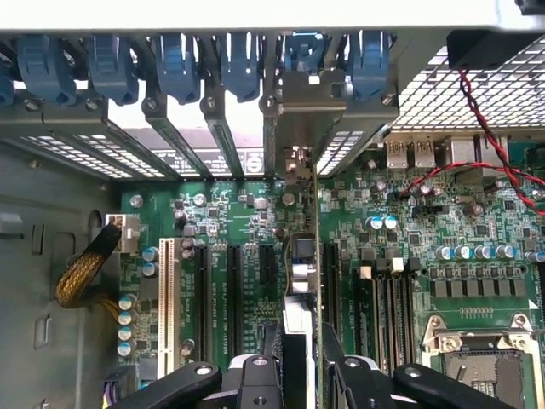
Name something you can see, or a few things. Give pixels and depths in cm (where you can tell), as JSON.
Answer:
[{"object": "CPU socket", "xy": [476, 358], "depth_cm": 21.2}, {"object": "blue clips", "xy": [301, 51], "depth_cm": 10.8}, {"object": "gpu", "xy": [298, 264]}]

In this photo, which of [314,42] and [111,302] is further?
[111,302]

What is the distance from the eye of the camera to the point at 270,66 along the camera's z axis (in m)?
0.11

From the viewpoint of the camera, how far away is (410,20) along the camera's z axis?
0.248ft

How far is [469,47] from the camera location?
0.294ft

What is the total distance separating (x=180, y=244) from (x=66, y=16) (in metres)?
0.15

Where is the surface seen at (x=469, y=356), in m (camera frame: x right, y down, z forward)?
(0.127, 0.095, 0.212)

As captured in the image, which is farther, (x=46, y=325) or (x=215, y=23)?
(x=46, y=325)

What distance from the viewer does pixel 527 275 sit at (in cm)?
22.0

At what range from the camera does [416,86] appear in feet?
0.46

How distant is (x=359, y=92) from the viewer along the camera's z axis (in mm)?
110

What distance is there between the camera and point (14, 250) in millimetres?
138

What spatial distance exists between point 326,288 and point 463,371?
102 mm

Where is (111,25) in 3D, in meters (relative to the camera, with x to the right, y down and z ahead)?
(-0.036, -0.041, 0.075)

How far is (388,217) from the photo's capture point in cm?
21.7

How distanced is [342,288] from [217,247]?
8.6cm

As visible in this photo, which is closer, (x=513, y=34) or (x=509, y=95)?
(x=513, y=34)

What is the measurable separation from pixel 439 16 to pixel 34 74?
0.372 feet
